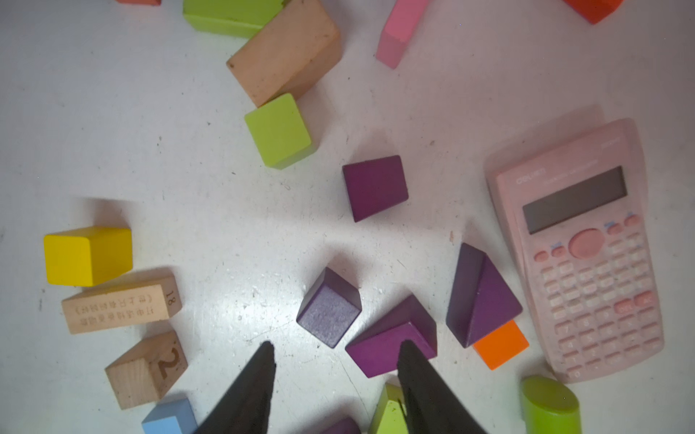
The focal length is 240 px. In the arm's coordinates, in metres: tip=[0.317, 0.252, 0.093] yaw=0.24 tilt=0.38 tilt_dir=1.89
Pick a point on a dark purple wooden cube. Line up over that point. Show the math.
Dark purple wooden cube: pixel (331, 305)
Where the gripper would land: (340, 297)
Offset right in the image ≈ -0.005 m
Offset up in the image ≈ -0.005 m
Image right, in the arm's axes = (cos(yaw), sin(yaw)) = (cos(0.24), sin(0.24)) = (0.971, 0.238)
Image up, in the arm's axes = (-sin(yaw), cos(yaw)) = (-0.238, 0.971)
Move = offset right × image right + offset up × image up = -0.005 × (0.971, 0.238) + (-0.005) × (-0.238, 0.971) = (-0.004, -0.006) m
New position = tip + move = (0.317, 0.252) + (-0.004, -0.006) = (0.313, 0.246) m
Length of the move = √((-0.004)² + (-0.006)²) = 0.007 m
Lined up before moving (within 0.02 m)? 0.007 < 0.02, so yes
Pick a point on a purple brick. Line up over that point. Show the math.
Purple brick: pixel (375, 178)
Where the gripper would land: (340, 297)
Offset right in the image ≈ 0.021 m
Offset up in the image ≈ 0.067 m
Image right, in the arm's axes = (cos(yaw), sin(yaw)) = (cos(0.24), sin(0.24)) = (0.971, 0.238)
Image up, in the arm's axes = (-sin(yaw), cos(yaw)) = (-0.238, 0.971)
Move = offset right × image right + offset up × image up = 0.021 × (0.971, 0.238) + 0.067 × (-0.238, 0.971) = (0.004, 0.070) m
New position = tip + move = (0.317, 0.252) + (0.004, 0.070) = (0.321, 0.322) m
Length of the move = √(0.004² + 0.070²) = 0.070 m
Lined up before moving (within 0.02 m)? 0.070 ≥ 0.02, so no
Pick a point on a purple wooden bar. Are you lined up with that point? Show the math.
Purple wooden bar: pixel (483, 303)
Where the gripper would land: (340, 297)
Offset right in the image ≈ 0.087 m
Offset up in the image ≈ -0.003 m
Image right, in the arm's axes = (cos(yaw), sin(yaw)) = (cos(0.24), sin(0.24)) = (0.971, 0.238)
Image up, in the arm's axes = (-sin(yaw), cos(yaw)) = (-0.238, 0.971)
Move = offset right × image right + offset up × image up = 0.087 × (0.971, 0.238) + (-0.003) × (-0.238, 0.971) = (0.085, 0.018) m
New position = tip + move = (0.317, 0.252) + (0.085, 0.018) = (0.402, 0.270) m
Length of the move = √(0.085² + 0.018²) = 0.087 m
Lined up (within 0.02 m)? 0.087 ≥ 0.02, so no
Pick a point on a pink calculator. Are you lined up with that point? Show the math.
Pink calculator: pixel (570, 195)
Where the gripper would land: (340, 297)
Offset right in the image ≈ 0.143 m
Offset up in the image ≈ 0.059 m
Image right, in the arm's axes = (cos(yaw), sin(yaw)) = (cos(0.24), sin(0.24)) = (0.971, 0.238)
Image up, in the arm's axes = (-sin(yaw), cos(yaw)) = (-0.238, 0.971)
Move = offset right × image right + offset up × image up = 0.143 × (0.971, 0.238) + 0.059 × (-0.238, 0.971) = (0.125, 0.091) m
New position = tip + move = (0.317, 0.252) + (0.125, 0.091) = (0.442, 0.343) m
Length of the move = √(0.125² + 0.091²) = 0.155 m
Lined up (within 0.02 m)? 0.155 ≥ 0.02, so no
